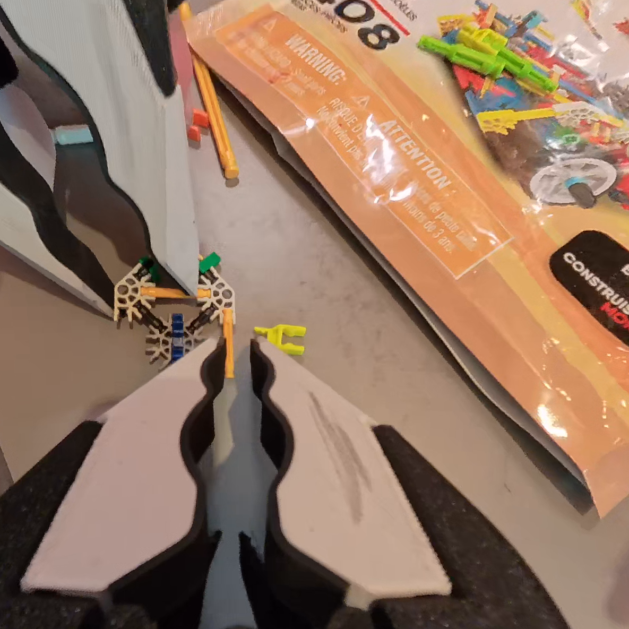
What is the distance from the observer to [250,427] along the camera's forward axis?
150 millimetres

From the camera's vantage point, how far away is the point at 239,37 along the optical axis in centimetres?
20.3

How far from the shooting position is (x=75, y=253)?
0.439 feet

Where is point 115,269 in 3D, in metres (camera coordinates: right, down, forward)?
(-0.080, -0.016, 0.163)

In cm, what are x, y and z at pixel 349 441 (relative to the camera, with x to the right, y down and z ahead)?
(0.7, 2.8, 9.0)

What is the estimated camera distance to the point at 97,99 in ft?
0.344

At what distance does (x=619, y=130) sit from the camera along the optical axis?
0.722ft

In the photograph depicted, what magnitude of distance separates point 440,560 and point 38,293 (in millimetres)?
162

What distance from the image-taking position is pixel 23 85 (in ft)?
0.611

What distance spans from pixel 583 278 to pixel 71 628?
0.194 meters

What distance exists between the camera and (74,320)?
0.502 feet

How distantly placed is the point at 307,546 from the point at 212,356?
0.217 ft

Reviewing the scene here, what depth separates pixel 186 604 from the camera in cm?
12.3

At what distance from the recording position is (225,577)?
0.424 feet

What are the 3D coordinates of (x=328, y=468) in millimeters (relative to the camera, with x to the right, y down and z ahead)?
(2, 31, 82)
